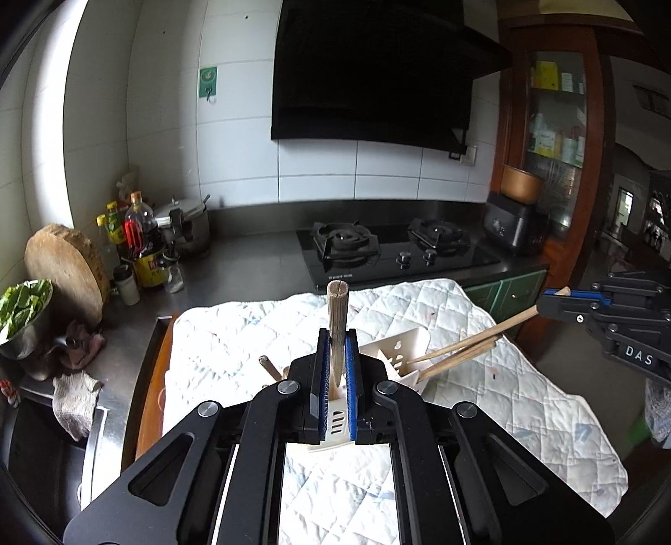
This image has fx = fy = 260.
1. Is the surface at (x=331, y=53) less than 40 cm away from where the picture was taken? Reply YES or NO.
NO
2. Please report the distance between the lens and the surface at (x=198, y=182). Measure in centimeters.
88.6 cm
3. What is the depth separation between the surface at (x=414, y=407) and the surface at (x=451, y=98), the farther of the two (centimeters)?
82.5 cm
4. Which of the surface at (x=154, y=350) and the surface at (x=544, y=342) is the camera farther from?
the surface at (x=544, y=342)
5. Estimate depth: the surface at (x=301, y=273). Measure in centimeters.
77.8 cm
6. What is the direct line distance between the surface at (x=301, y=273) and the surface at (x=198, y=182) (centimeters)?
58.8 cm
